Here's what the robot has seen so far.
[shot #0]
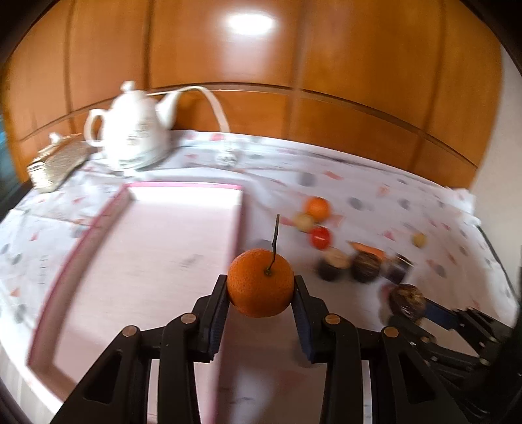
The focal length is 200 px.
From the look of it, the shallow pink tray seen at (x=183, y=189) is 274 millimetres from the camera.
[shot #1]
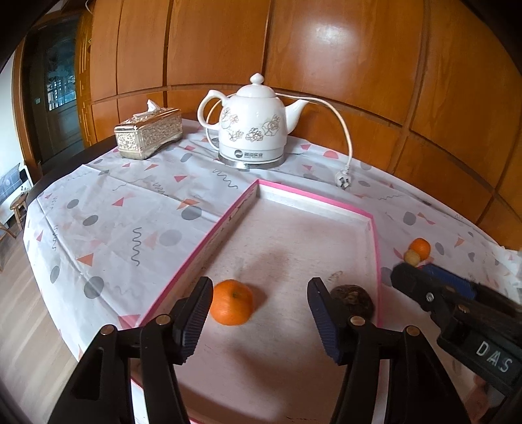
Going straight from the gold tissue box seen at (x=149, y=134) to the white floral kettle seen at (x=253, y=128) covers 269 millimetres.
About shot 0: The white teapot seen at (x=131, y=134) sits 293 millimetres from the camera.
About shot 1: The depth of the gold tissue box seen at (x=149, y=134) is 399 millimetres.
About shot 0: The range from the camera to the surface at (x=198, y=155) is 407 millimetres.
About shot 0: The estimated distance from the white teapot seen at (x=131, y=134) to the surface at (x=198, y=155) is 159 millimetres.
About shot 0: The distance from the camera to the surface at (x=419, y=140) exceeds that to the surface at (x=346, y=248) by 148 millimetres.
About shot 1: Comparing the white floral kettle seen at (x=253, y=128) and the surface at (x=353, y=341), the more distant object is the white floral kettle seen at (x=253, y=128).
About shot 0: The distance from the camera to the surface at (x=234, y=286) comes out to 101 millimetres.
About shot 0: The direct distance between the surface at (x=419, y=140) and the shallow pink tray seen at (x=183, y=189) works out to 614 millimetres.
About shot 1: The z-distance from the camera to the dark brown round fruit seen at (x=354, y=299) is 165 millimetres.
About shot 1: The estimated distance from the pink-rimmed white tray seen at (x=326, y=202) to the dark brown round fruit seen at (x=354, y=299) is 163 millimetres.
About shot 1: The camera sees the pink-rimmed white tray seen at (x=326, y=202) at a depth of 289 millimetres.
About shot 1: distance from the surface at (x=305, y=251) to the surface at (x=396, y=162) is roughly 399 millimetres
